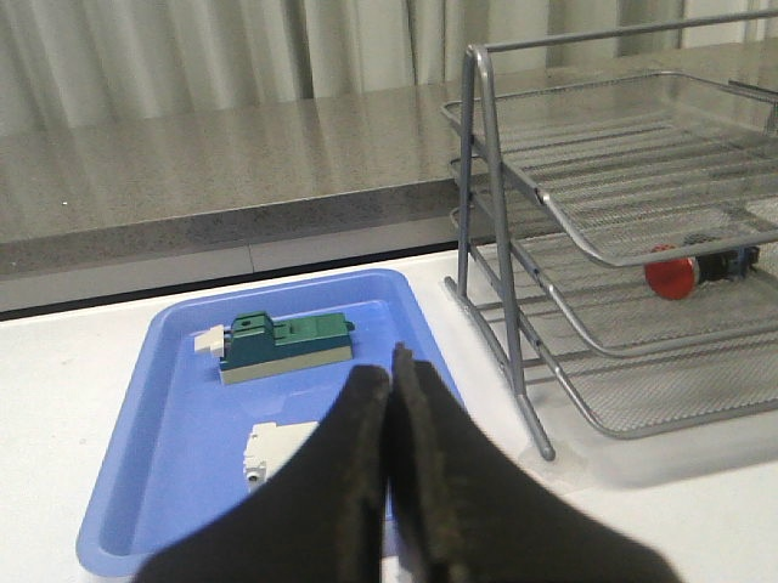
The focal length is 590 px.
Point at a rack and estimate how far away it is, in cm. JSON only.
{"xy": [649, 167], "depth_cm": 51.4}
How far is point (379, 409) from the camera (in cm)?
9.9
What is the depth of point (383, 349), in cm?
57.6
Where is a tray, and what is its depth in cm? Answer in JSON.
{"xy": [172, 474], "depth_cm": 45.6}
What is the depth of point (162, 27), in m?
1.141
